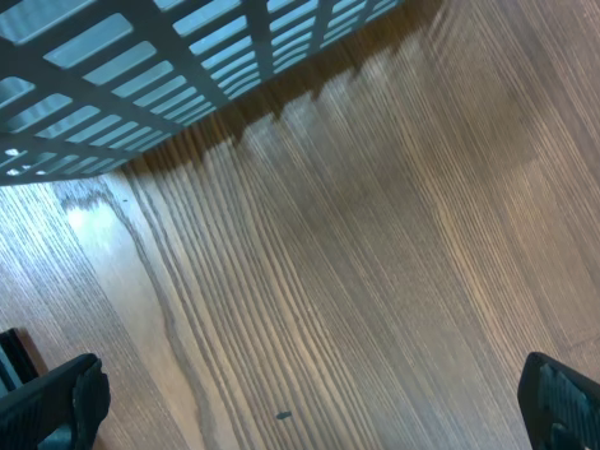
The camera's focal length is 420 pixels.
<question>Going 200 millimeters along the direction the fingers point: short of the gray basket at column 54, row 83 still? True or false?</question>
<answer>false</answer>
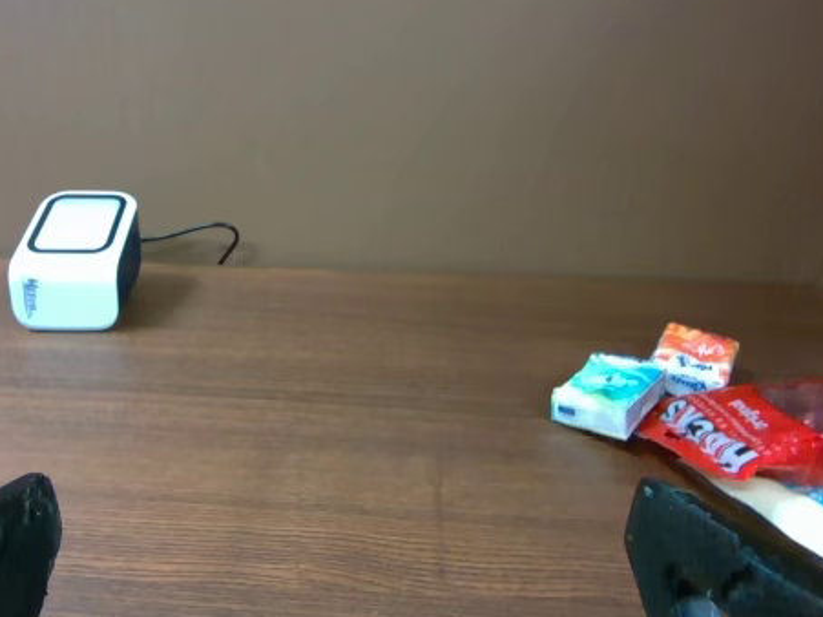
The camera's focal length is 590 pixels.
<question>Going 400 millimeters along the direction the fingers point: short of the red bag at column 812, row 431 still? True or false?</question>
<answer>false</answer>
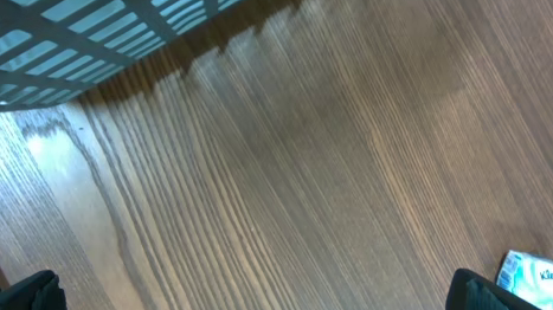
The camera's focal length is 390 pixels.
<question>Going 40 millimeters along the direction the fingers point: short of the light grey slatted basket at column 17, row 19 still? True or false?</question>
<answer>true</answer>
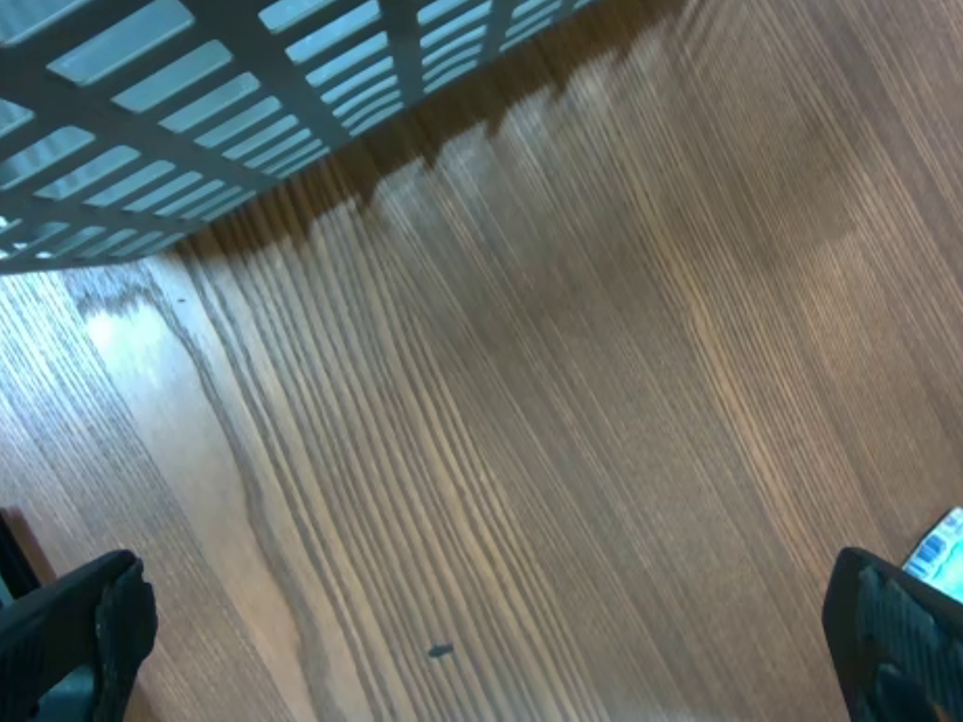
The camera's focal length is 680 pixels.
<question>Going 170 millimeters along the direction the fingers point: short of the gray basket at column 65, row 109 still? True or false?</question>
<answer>false</answer>
